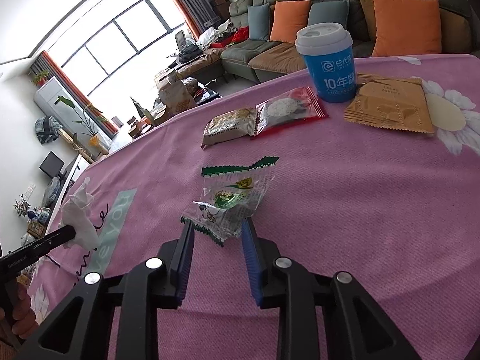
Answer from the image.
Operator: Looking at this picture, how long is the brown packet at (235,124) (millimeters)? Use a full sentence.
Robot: The estimated length of the brown packet at (235,124) is 61 mm.
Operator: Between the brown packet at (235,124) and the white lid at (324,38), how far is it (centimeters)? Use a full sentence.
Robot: Measured point to point, the white lid at (324,38) and the brown packet at (235,124) are 12.6 cm apart.
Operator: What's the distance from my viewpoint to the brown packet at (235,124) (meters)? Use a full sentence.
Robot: The distance from the camera to the brown packet at (235,124) is 0.208 m.
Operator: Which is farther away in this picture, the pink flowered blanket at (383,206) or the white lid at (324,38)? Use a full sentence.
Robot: Comparing the white lid at (324,38) and the pink flowered blanket at (383,206), the more distant object is the white lid.
